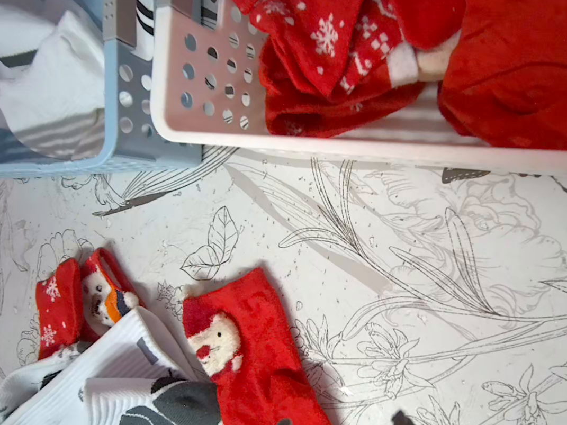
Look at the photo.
The straight-line distance between the soft red sock @ [284, 398] and the spot at pixel [283, 72] is 195 mm.
With the spot at pixel [323, 92] set to zero depth, the spot at pixel [340, 362] sits at 43 mm.
The straight-line distance between the spot at pixel [340, 362] and the spot at pixel [323, 92] is 162 mm.
The depth at the soft red sock @ [284, 398] is 241 mm.
Of the spot at pixel [484, 340] and the spot at pixel [236, 34], the one with the larger depth is the spot at pixel [236, 34].
The real-world distance between the spot at pixel [484, 340] and the spot at pixel [462, 117] is approximately 120 mm.
A straight line from the spot at pixel [236, 34] to the spot at pixel [20, 416] would be 338 mm long.
Measured from the camera, the closer of the spot at pixel [462, 117] and the spot at pixel [20, 416] is the spot at pixel [462, 117].
